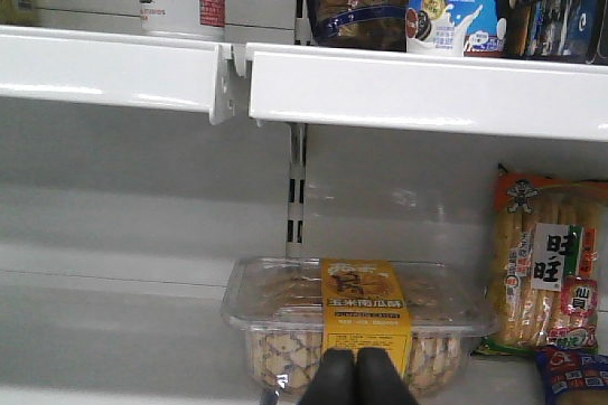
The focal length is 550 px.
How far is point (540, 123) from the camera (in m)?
0.24
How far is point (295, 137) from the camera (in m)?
0.61
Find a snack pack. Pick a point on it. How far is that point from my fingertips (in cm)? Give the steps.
Where the fingertips would meet: at (355, 389), depth ~ 12.0 cm
Snack pack: at (542, 290), depth ~ 58.3 cm
Ahead = object depth - fingertip depth = 58.3 - 12.0 = 46.3 cm
Right of the fingertips ~ 19.7 cm
Down from the fingertips ~ 1.1 cm
Distance = sqrt(ahead**2 + right**2 + down**2) = sqrt(46.3**2 + 19.7**2 + 1.1**2) = 50.3 cm
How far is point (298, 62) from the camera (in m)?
0.23
